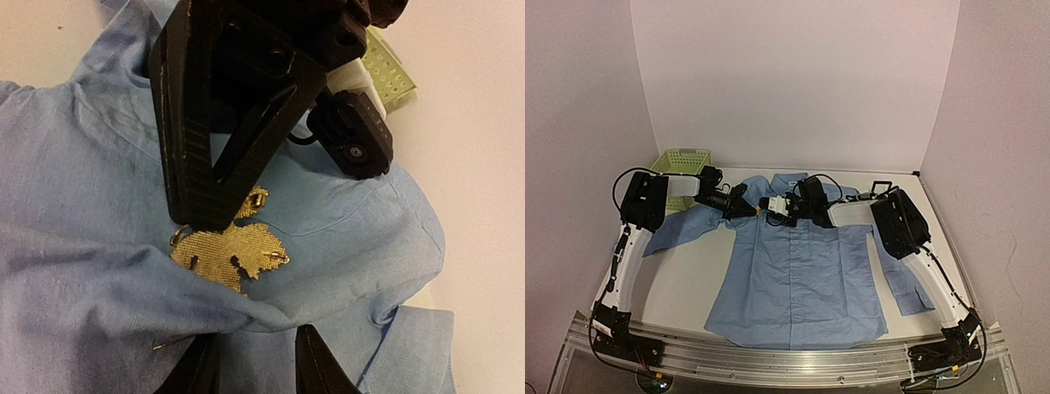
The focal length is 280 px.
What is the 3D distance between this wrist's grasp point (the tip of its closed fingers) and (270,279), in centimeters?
3.1

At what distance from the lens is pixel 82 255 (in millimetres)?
77

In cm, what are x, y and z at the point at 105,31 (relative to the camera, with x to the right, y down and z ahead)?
(-7.4, -8.1, 10.8)

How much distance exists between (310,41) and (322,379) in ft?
0.374

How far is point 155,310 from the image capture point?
0.273 ft

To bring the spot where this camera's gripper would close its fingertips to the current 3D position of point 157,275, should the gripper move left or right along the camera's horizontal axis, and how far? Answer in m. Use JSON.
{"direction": "left", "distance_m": 0.032}

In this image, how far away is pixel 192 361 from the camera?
7.0 centimetres

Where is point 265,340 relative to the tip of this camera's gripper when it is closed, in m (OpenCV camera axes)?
(0.004, 0.007, 0.014)

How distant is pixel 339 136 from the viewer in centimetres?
15.0

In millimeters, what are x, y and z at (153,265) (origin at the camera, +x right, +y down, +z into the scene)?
(-34, 22, 87)

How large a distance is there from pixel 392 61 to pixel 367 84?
21.8 cm

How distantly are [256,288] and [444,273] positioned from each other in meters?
0.278

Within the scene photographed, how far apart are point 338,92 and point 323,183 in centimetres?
5.6

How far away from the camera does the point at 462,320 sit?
9.38 inches

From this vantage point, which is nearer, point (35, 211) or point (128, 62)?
point (35, 211)

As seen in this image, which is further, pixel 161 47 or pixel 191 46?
pixel 161 47

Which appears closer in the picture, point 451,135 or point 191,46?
point 191,46

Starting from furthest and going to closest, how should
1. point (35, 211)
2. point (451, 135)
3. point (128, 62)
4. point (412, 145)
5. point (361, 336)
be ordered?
1. point (412, 145)
2. point (451, 135)
3. point (361, 336)
4. point (128, 62)
5. point (35, 211)

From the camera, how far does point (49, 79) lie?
0.324 ft

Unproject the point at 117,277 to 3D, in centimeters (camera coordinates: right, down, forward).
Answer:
(-4.5, 2.6, 8.2)

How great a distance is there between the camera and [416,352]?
0.454ft

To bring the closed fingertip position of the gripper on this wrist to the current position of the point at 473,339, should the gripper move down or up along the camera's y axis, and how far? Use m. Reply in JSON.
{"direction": "down", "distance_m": 0.105}

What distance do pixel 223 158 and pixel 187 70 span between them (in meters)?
0.036

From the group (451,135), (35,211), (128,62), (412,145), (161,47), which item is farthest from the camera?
(412,145)

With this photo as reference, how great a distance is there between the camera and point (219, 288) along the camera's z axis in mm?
90

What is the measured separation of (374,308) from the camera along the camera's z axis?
0.158 m

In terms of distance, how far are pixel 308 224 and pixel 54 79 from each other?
148 millimetres
